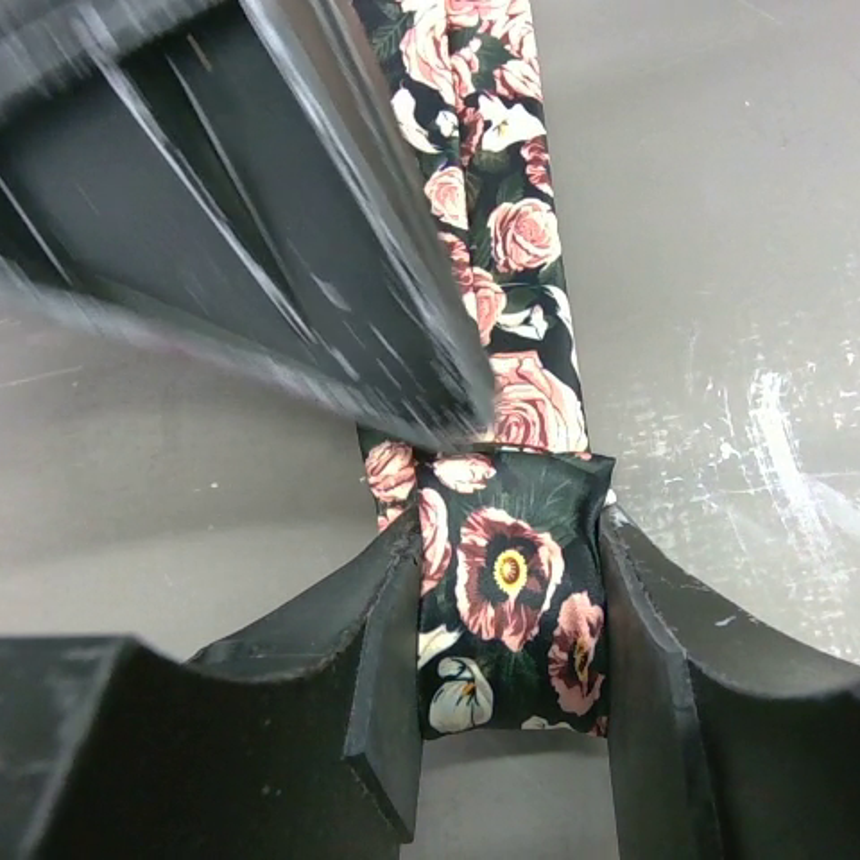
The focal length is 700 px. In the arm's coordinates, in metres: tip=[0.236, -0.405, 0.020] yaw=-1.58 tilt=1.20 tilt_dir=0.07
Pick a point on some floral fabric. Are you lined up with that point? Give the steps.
Floral fabric: at (455, 58)
Where the gripper would land if lowered vertically: (515, 521)
Error right in the picture ≈ -0.014 m
Error up in the picture ≈ 0.122 m
Picture right, in the arm's axes = (cos(yaw), sin(yaw)) = (cos(-1.58), sin(-1.58)) = (-0.009, -1.000)
Picture up, in the arm's axes = (-sin(yaw), cos(yaw)) = (1.000, -0.009)
Move = error right * picture right + error up * picture up = -0.014 * (-0.009, -1.000) + 0.122 * (1.000, -0.009) = (0.122, 0.013) m
Target = tip + move = (0.236, -0.405) + (0.122, 0.013) = (0.358, -0.392) m
Distance to move = sqrt(0.122^2 + 0.013^2) = 0.123 m
Lined up (within 0.02 m)? 0.123 >= 0.02, so no
